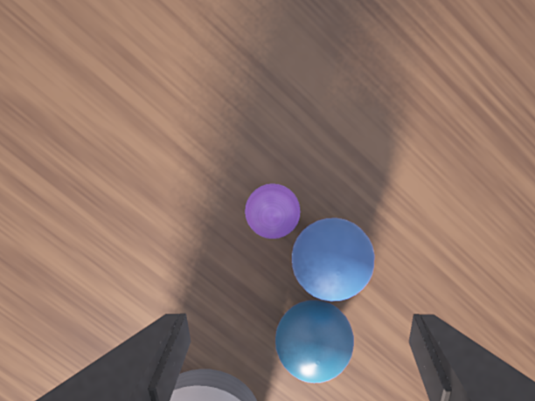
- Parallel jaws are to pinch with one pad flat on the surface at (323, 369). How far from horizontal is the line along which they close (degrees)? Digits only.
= 75
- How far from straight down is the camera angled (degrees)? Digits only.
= 10
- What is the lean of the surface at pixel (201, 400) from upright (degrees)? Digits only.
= 0
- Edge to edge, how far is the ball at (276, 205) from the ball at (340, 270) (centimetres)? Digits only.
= 0.4
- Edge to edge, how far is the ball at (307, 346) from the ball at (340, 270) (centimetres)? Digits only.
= 0.4
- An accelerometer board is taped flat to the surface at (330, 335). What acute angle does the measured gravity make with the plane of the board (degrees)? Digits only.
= 51
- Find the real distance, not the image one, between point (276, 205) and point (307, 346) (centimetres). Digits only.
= 6.6
